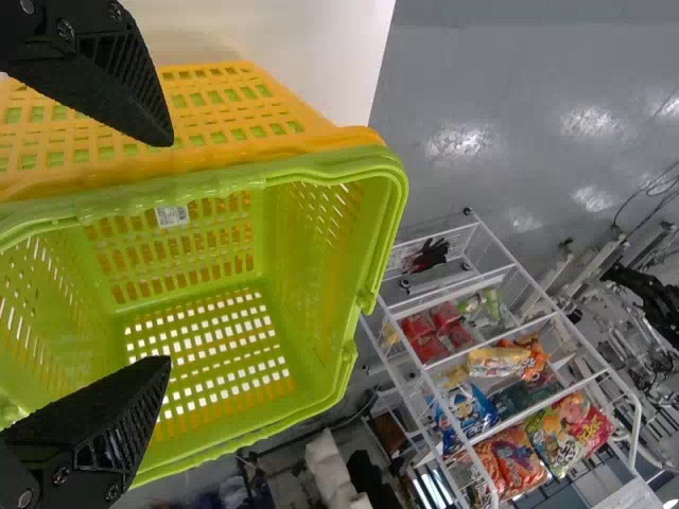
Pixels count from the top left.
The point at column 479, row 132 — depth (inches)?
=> about 67.5 inches
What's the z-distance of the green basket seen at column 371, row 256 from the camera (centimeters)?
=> about 29.6 centimeters
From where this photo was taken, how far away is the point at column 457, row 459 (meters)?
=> about 1.465 meters
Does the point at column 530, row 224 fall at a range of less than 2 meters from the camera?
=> no
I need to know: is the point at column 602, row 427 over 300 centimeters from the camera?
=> no
